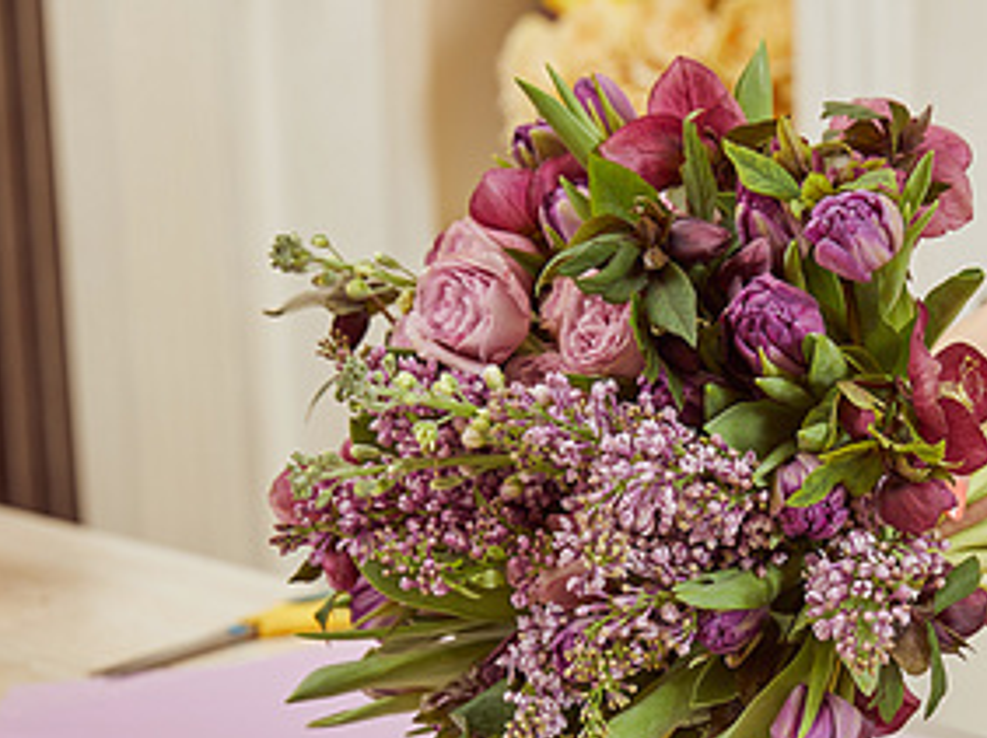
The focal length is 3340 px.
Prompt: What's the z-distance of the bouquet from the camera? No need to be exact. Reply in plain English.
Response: I'd say 112 centimeters.

